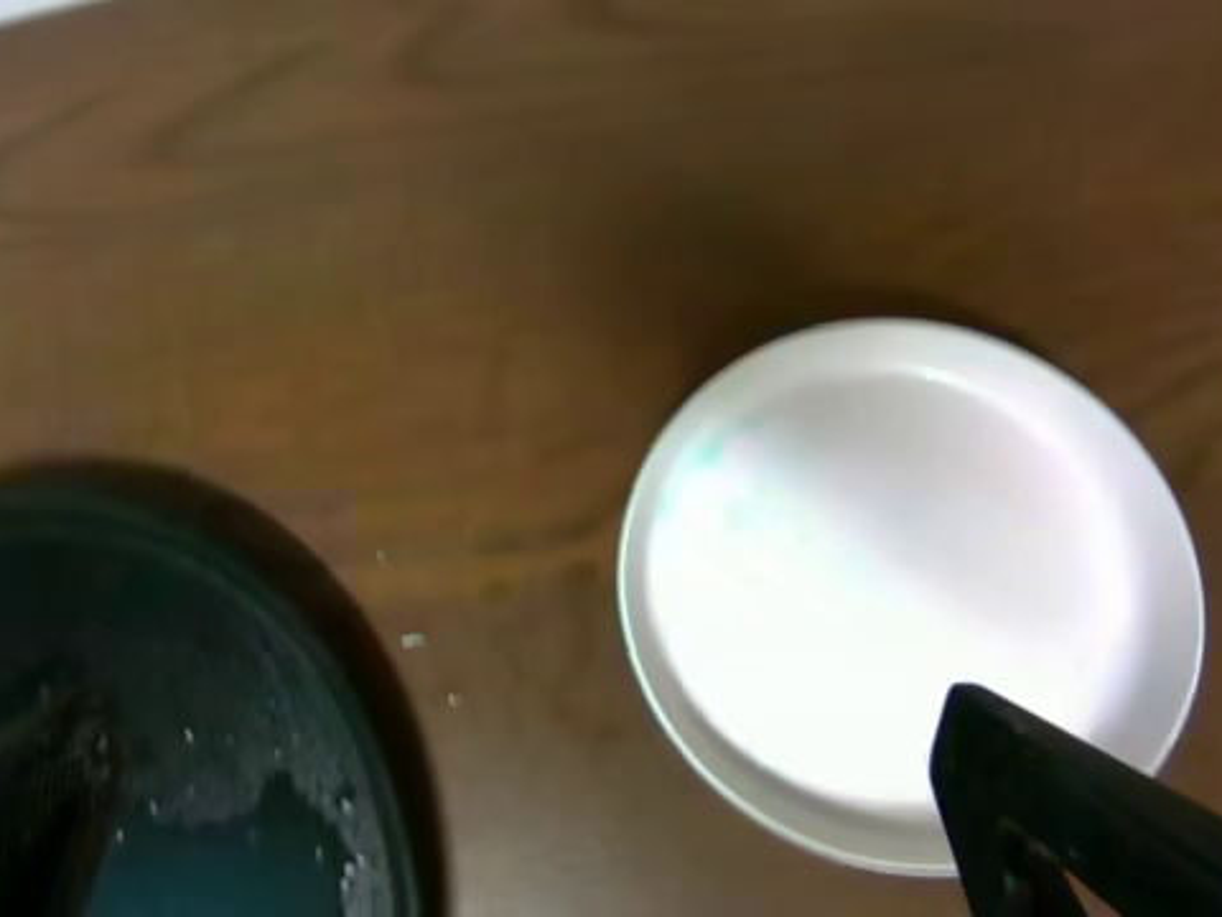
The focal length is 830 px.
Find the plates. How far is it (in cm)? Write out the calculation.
Pixel: (915, 574)
Opposite edges: (658, 716), (1152, 459)
Size in the image = sqrt((1152 - 658)^2 + (716 - 459)^2) = 557 px
Actual size ≈ 19.8 cm
Distance from the camera = focal length * actual size / size in the image = 830 * 19.8 / 557 = 29.5 cm
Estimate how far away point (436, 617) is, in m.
0.34
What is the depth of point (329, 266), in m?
0.39
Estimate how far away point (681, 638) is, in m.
0.31
